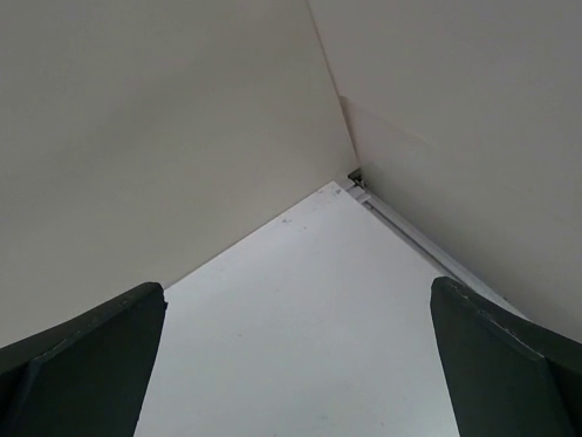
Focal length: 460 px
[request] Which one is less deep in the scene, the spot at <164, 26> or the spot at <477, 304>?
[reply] The spot at <477, 304>.
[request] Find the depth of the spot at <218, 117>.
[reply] About 651 mm.
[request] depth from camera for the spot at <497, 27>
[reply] About 365 mm.
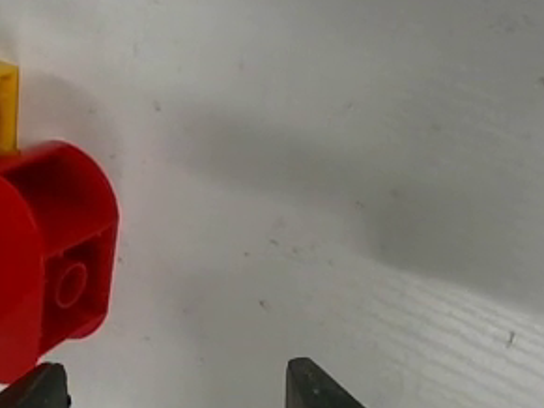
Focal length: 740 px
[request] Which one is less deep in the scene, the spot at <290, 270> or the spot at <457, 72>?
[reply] The spot at <457, 72>.
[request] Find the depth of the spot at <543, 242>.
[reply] About 158 mm.
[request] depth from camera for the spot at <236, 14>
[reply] About 172 mm.
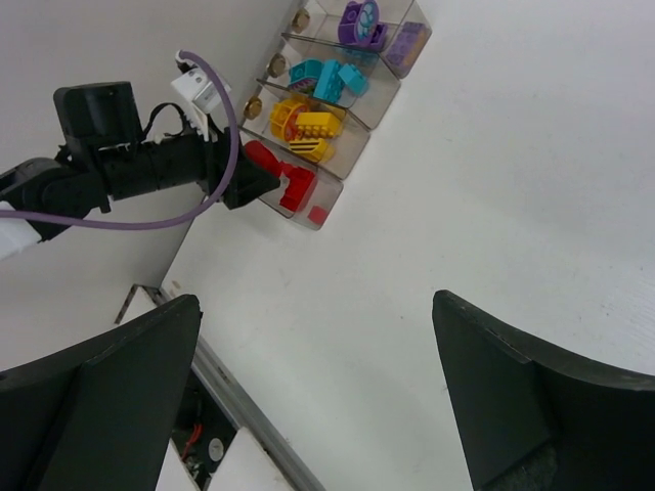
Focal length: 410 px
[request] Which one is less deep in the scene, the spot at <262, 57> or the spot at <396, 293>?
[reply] The spot at <396, 293>.
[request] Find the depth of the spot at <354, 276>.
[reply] About 507 mm.
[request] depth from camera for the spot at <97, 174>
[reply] About 395 mm.
